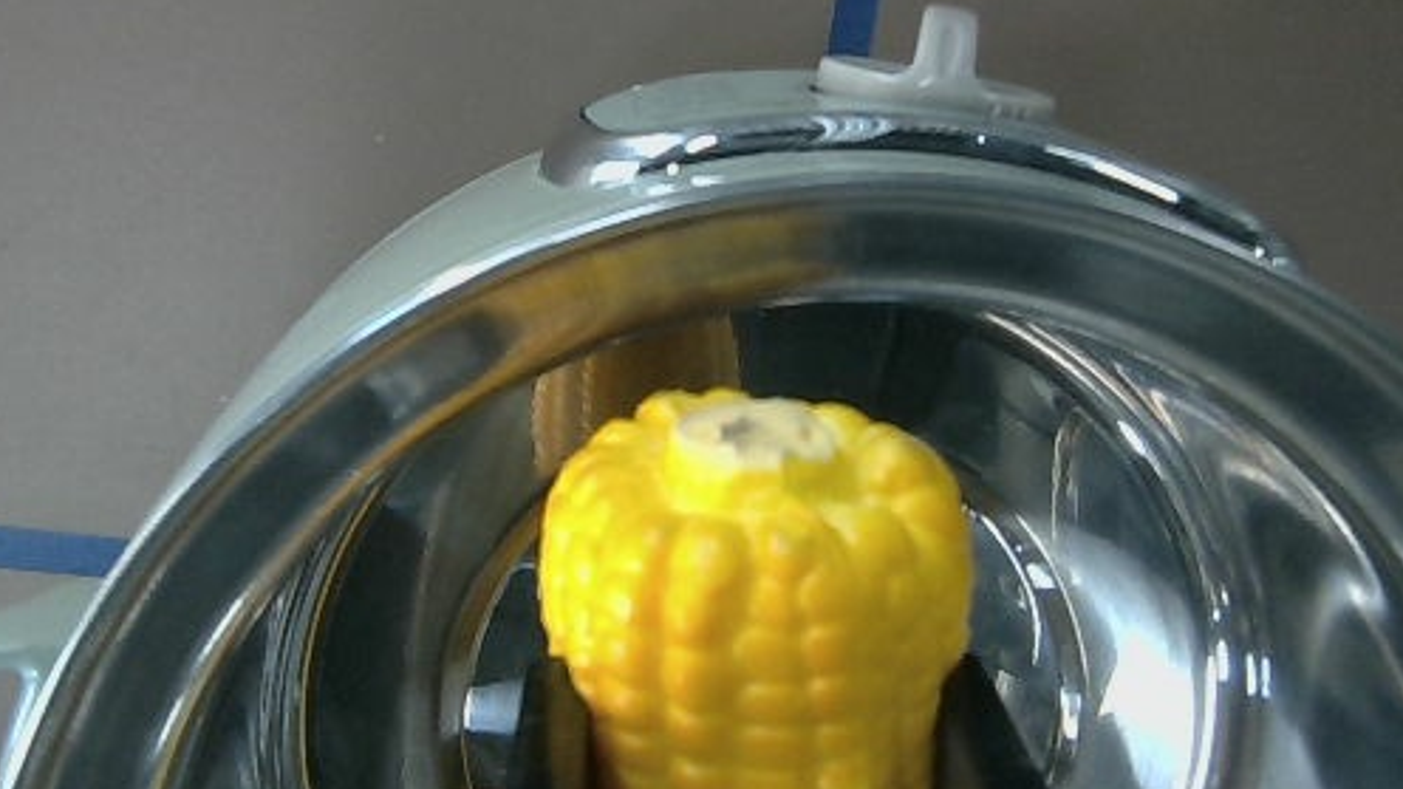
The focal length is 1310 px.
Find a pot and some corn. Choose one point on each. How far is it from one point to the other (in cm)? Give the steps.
Pot: pixel (1260, 586), depth ≈ 23.8 cm
Corn: pixel (751, 558), depth ≈ 13.9 cm
Gap in the image plane ≈ 10.4 cm
Depth gap = 23.8 - 13.9 = 9.9 cm
Straight-line distance = √(gap in the image plane² + depth gap²) = √(10.4² + 9.9²) = 14.4 cm
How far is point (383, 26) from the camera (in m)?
0.291
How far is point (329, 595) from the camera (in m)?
0.243
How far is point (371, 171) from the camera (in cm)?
29.4
